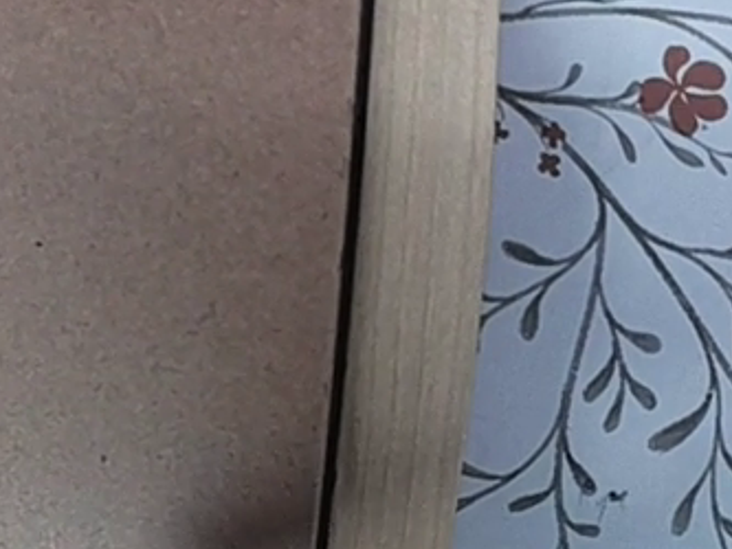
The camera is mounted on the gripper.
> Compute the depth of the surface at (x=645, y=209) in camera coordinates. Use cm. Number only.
12.2
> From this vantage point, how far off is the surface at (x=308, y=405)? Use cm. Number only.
11.0
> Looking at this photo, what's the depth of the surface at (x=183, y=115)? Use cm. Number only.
11.5
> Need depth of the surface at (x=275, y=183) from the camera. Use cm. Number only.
11.2
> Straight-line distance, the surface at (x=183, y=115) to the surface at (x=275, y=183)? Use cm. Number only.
1.9
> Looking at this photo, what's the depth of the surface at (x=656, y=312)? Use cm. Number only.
12.1
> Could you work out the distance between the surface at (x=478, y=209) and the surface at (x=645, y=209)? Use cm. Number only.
3.7
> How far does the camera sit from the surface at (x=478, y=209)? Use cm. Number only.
10.3
